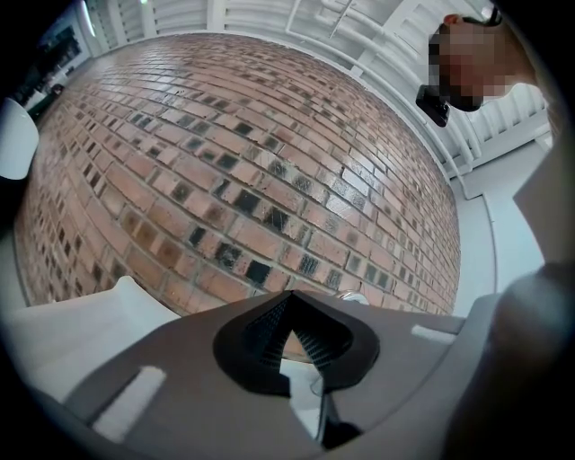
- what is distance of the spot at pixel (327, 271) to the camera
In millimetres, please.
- 318 millimetres
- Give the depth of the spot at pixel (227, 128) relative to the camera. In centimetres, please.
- 30.9 centimetres
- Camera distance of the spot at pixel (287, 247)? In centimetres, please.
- 30.1 centimetres
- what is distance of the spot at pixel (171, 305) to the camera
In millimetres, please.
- 208 millimetres
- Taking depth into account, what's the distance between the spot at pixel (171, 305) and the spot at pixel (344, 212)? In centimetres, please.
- 47.8 centimetres
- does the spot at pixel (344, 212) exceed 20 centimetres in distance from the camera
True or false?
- true
